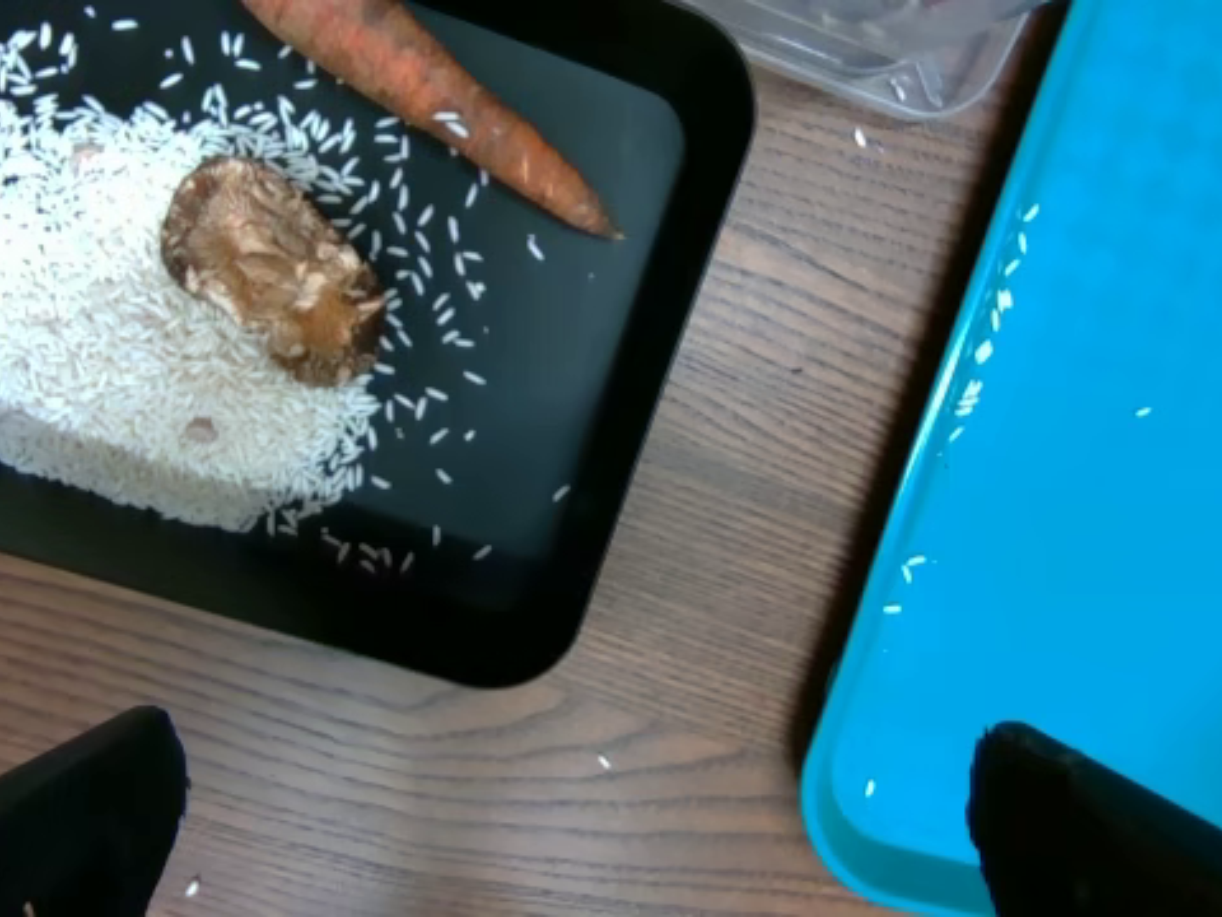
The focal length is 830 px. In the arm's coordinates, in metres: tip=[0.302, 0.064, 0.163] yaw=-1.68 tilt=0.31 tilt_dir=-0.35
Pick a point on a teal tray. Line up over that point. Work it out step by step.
Teal tray: pixel (1129, 594)
Where the gripper would land: (536, 487)
Error right in the picture ≈ 0.205 m
Error up in the picture ≈ -0.040 m
Picture right, in the arm's axes = (cos(yaw), sin(yaw)) = (cos(-1.68), sin(-1.68)) = (-0.109, -0.994)
Picture up, in the arm's axes = (-sin(yaw), cos(yaw)) = (0.994, -0.109)
Move = error right · picture right + error up · picture up = 0.205 · (-0.109, -0.994) + (-0.040) · (0.994, -0.109) = (-0.062, -0.199) m
Goal = tip + move = (0.302, 0.064) + (-0.062, -0.199) = (0.240, -0.135) m
Length of the move = √((-0.062)² + (-0.199)²) = 0.208 m
Already lined up (within 0.02 m)? 0.208 ≥ 0.02, so no
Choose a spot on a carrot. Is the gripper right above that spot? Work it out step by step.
Carrot: pixel (365, 39)
Where the gripper would land: (536, 487)
Error right in the picture ≈ -0.045 m
Error up in the picture ≈ 0.124 m
Picture right, in the arm's axes = (cos(yaw), sin(yaw)) = (cos(-1.68), sin(-1.68)) = (-0.109, -0.994)
Picture up, in the arm's axes = (-sin(yaw), cos(yaw)) = (0.994, -0.109)
Move = error right · picture right + error up · picture up = -0.045 · (-0.109, -0.994) + 0.124 · (0.994, -0.109) = (0.128, 0.031) m
Goal = tip + move = (0.302, 0.064) + (0.128, 0.031) = (0.430, 0.095) m
Length of the move = √(0.128² + 0.031²) = 0.132 m
Lined up (within 0.02 m)? 0.132 ≥ 0.02, so no
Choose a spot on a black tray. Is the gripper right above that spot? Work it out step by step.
Black tray: pixel (619, 72)
Where the gripper would land: (536, 487)
Error right in the picture ≈ 0.024 m
Error up in the picture ≈ 0.122 m
Picture right, in the arm's axes = (cos(yaw), sin(yaw)) = (cos(-1.68), sin(-1.68)) = (-0.109, -0.994)
Picture up, in the arm's axes = (-sin(yaw), cos(yaw)) = (0.994, -0.109)
Move = error right · picture right + error up · picture up = 0.024 · (-0.109, -0.994) + 0.122 · (0.994, -0.109) = (0.119, -0.037) m
Goal = tip + move = (0.302, 0.064) + (0.119, -0.037) = (0.421, 0.027) m
Length of the move = √(0.119² + (-0.037)²) = 0.125 m
Lined up (within 0.02 m)? 0.125 ≥ 0.02, so no
